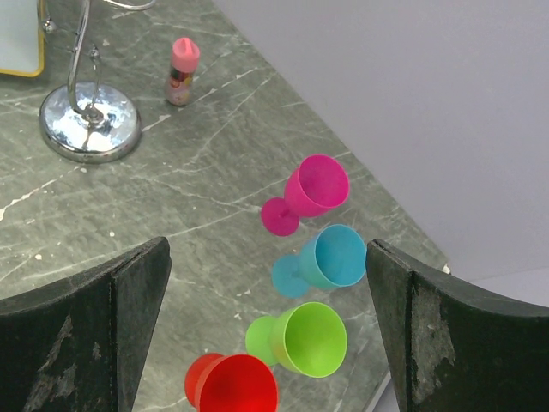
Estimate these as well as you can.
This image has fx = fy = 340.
The point at (206, 36): how much farther than the point at (84, 30)? Write numbers in words.
thirty-two centimetres
I want the one farther from the camera, the point at (458, 219) or the point at (39, 237).
the point at (458, 219)
i need the depth for the point at (15, 99)
Write numbers in words.
fifty-two centimetres
Between the point at (531, 144) and the point at (356, 229), which is nearer the lens?
the point at (531, 144)
